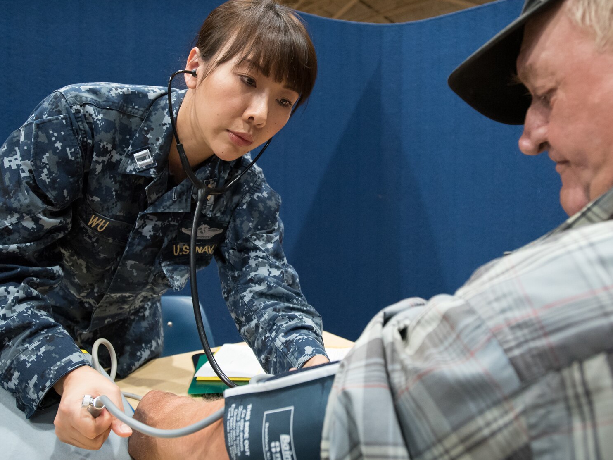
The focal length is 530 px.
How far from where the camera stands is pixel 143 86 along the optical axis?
1121 mm

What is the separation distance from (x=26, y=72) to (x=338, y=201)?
1273 mm

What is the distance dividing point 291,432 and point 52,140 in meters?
0.72

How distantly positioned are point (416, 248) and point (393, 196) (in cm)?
26

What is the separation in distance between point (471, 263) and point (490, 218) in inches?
8.3

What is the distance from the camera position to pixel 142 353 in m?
1.23

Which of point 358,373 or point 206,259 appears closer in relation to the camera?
point 358,373

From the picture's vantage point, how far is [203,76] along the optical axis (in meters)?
1.06

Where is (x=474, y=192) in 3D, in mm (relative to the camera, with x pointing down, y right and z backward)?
(-150, 676, -2103)

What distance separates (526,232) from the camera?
195 cm

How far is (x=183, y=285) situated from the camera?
1116mm

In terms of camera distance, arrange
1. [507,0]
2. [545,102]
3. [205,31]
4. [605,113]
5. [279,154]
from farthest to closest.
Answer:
[279,154], [507,0], [205,31], [545,102], [605,113]

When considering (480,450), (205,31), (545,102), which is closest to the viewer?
(480,450)

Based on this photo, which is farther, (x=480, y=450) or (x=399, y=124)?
(x=399, y=124)

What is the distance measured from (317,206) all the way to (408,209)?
1.35ft

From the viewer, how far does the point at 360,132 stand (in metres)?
2.38

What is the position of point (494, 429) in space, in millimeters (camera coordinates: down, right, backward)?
(123, 116, -324)

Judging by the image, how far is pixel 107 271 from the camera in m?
1.16

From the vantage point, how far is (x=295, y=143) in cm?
222

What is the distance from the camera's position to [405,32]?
229cm

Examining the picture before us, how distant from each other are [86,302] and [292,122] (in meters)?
1.25

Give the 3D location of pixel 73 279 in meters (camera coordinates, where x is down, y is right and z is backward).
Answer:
(0.10, -0.49, -1.15)

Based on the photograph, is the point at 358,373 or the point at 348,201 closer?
the point at 358,373
